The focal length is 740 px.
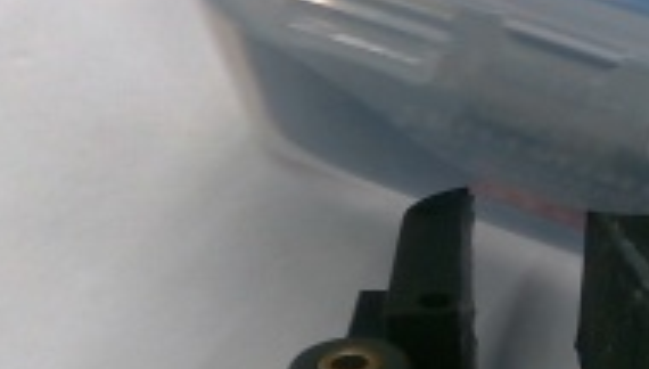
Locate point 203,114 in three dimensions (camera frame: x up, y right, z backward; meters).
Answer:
(0.013, -0.022, -0.151)

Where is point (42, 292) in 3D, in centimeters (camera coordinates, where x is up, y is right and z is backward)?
(-1.9, -4.7, -13.6)

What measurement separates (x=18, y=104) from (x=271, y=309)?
65 mm

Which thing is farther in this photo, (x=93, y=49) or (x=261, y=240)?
(x=93, y=49)

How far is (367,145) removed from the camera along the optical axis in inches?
5.29

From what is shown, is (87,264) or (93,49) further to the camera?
(93,49)

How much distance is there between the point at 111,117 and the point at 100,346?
0.045 metres

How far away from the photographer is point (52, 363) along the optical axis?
5.11 inches

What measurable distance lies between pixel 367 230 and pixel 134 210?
0.042 m

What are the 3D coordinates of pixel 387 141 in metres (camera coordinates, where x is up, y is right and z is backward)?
(0.007, 0.011, -0.132)

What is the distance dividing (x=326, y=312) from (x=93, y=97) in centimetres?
6.4

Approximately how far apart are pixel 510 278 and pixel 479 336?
0.012 meters

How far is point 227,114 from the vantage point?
0.492 feet

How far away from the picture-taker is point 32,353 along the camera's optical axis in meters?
0.131

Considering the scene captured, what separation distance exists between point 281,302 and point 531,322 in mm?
43

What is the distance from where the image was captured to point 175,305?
0.132m

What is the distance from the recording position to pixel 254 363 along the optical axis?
12.5 centimetres

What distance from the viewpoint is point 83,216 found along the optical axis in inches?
5.63

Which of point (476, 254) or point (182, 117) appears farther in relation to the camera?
point (182, 117)

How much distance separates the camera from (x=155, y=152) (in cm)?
14.8

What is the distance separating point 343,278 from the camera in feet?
0.427
